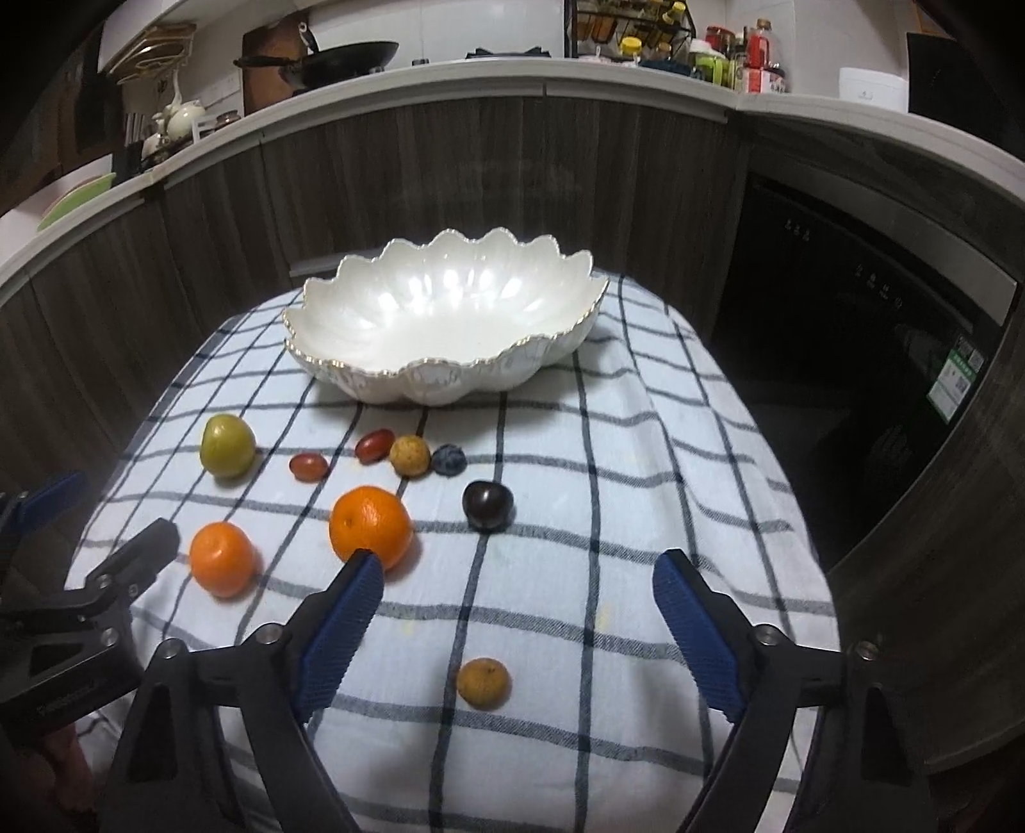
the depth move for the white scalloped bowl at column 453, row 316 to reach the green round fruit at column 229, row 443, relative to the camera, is closer
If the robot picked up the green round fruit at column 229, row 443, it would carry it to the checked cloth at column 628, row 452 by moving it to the right in the frame.
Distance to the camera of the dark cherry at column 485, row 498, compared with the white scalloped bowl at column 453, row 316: closer.
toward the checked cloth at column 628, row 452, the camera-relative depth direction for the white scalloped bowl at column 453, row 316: closer
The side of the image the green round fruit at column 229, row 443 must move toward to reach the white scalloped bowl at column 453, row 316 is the right.
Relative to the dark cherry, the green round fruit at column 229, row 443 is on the left in the image.
